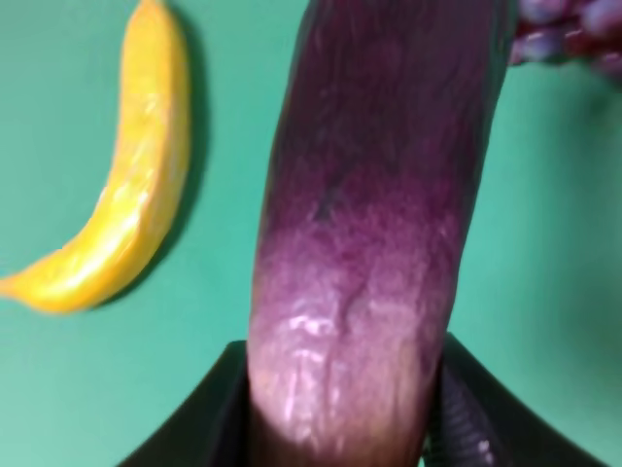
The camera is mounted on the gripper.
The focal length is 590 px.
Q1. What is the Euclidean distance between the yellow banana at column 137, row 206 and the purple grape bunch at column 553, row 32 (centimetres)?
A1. 21.5

